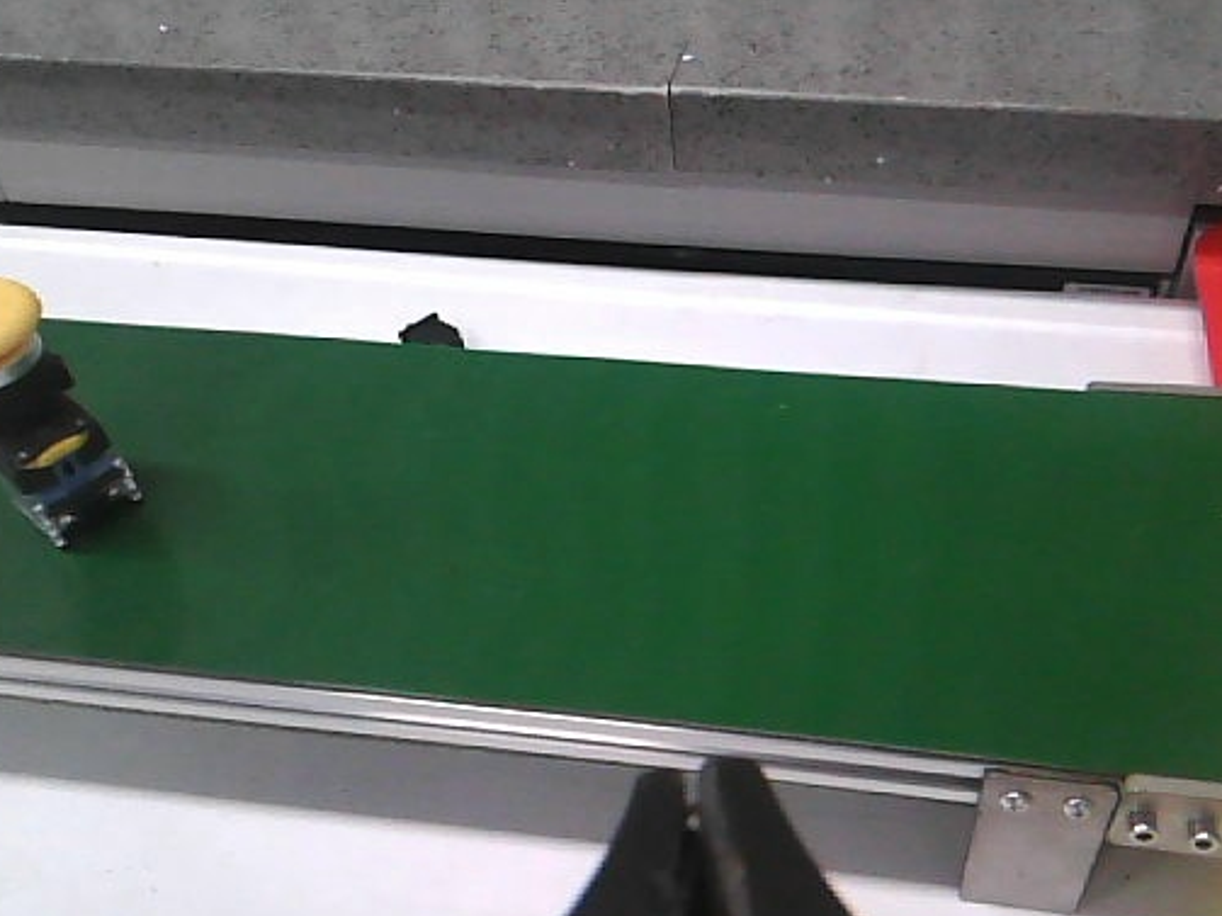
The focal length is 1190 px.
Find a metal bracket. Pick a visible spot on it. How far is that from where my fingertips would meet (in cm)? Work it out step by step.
Where the fingertips would meet: at (725, 859), depth ≈ 11.7 cm
Metal bracket: at (1038, 832), depth ≈ 31.4 cm
Forward = object depth - fingertip depth = 31.4 - 11.7 = 19.7 cm
Right of the fingertips ≈ 8.7 cm
Down from the fingertips ≈ 4.7 cm
Straight-line distance = √(forward² + right² + down²) = √(19.7² + 8.7² + 4.7²) = 22.0 cm
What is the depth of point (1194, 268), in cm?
50.9
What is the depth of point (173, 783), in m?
0.39
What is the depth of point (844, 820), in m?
0.37
